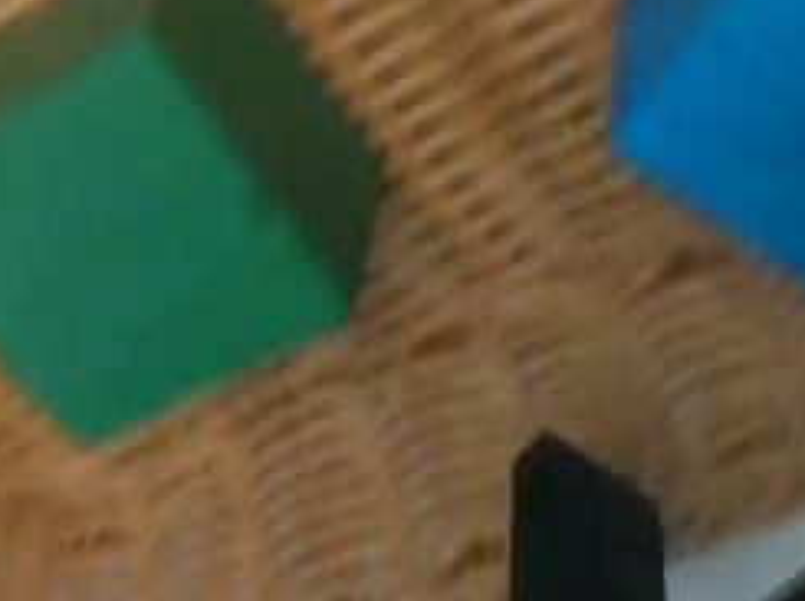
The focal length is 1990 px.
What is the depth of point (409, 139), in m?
0.32
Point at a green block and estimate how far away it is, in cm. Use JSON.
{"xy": [133, 185], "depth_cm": 27.0}
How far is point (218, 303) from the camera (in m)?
0.28
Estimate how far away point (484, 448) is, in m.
0.33
